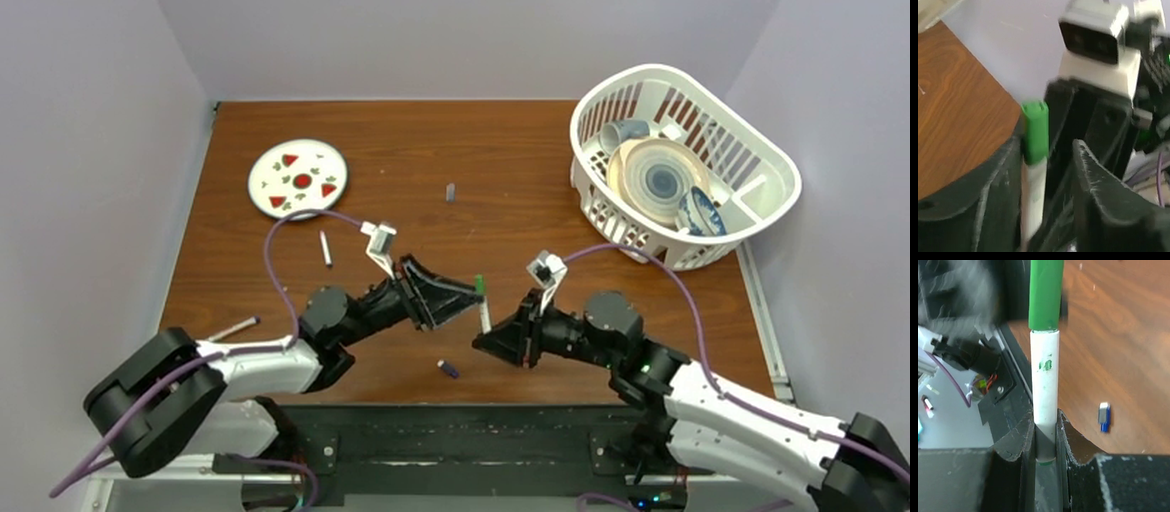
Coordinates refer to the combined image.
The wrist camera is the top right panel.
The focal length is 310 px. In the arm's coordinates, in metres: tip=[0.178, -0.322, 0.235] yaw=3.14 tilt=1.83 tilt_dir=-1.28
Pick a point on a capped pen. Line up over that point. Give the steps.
Capped pen: at (1033, 192)
Where the gripper would land: (1046, 146)
Error right in the picture ≈ 0.015 m, after correcting for the viewing angle (in raw pixels, the point is left of the landing spot)
Error up in the picture ≈ -0.001 m
Picture right, in the arm's axes = (cos(yaw), sin(yaw)) = (cos(3.14), sin(3.14)) = (-1.000, 0.002)
Picture up, in the arm's axes = (-sin(yaw), cos(yaw)) = (-0.002, -1.000)
Move = error right × picture right + error up × picture up = 0.015 × (-1.000, 0.002) + (-0.001) × (-0.002, -1.000) = (-0.015, 0.001) m
Target = tip + move = (0.178, -0.322) + (-0.015, 0.001) = (0.163, -0.321) m
Distance to move = √((-0.015)² + 0.001²) = 0.015 m
Already lined up (within 0.02 m)? 0.015 < 0.02, so yes
